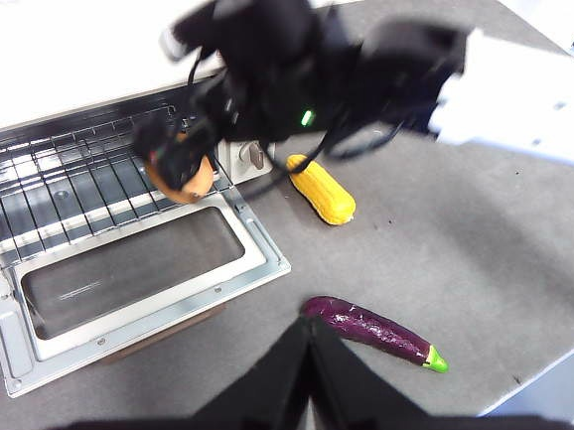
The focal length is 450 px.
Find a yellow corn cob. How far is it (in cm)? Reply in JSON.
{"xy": [333, 203], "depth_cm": 58.0}
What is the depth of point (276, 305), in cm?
53.2
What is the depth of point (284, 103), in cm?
34.3
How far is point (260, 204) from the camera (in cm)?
61.5
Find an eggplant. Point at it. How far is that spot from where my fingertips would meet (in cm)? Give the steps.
Where the fingertips would meet: at (312, 347), depth: about 12.3 cm
Eggplant: at (355, 323), depth: about 49.0 cm
Ahead = object depth - fingertip depth = 49.0 - 12.3 = 36.7 cm
Right of the fingertips: about 4.9 cm
Down from the fingertips: about 6.2 cm
Straight-line distance = sqrt(ahead^2 + right^2 + down^2) = sqrt(36.7^2 + 4.9^2 + 6.2^2) = 37.5 cm
